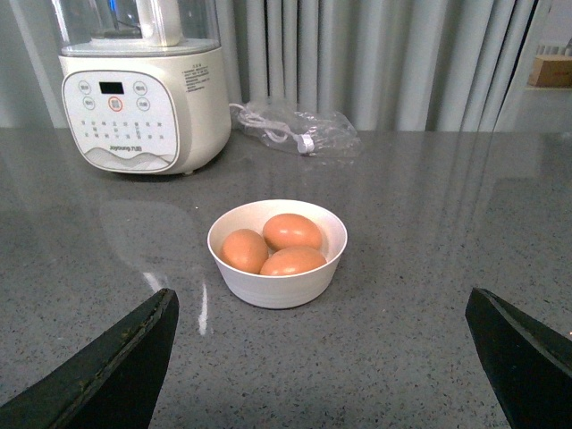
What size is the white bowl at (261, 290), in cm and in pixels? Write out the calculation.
True size ≈ 10.9 cm
Edges: (212, 254), (340, 254)
Size in pixels = 340 - 212 = 128 px
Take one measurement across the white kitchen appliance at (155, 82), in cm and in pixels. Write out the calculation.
True size ≈ 21.2 cm
Edges: (63, 93), (224, 75)
Size in pixels = √((224 - 63)² + (93 - 75)²) = 162 px
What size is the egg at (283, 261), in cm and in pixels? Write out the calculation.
True size ≈ 4.9 cm
Edges: (262, 266), (321, 254)
Size in pixels = √((321 - 262)² + (266 - 254)²) = 60 px
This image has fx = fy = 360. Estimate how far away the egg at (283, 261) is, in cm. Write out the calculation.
Depth = focal length · true size / size in pixels = 360 · 4.9 / 60 = 29.4 cm
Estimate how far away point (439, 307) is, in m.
0.29
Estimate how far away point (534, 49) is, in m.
0.63
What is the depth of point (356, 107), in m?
0.72
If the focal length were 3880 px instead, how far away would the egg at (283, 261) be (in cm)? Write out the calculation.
Depth = focal length · true size / size in pixels = 3880 · 4.9 / 60 = 316.9 cm
